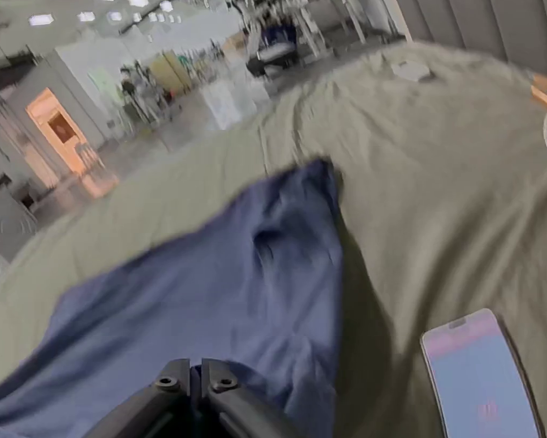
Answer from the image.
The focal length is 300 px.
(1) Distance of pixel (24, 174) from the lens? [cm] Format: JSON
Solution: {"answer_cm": 588.9}
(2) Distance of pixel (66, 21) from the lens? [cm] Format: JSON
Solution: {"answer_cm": 535.6}
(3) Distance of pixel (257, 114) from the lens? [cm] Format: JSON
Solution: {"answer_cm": 95.3}
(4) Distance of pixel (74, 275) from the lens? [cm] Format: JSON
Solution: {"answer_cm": 61.5}
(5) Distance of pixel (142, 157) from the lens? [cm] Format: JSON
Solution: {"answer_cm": 394.0}
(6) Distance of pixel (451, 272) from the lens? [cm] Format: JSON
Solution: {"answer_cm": 26.8}
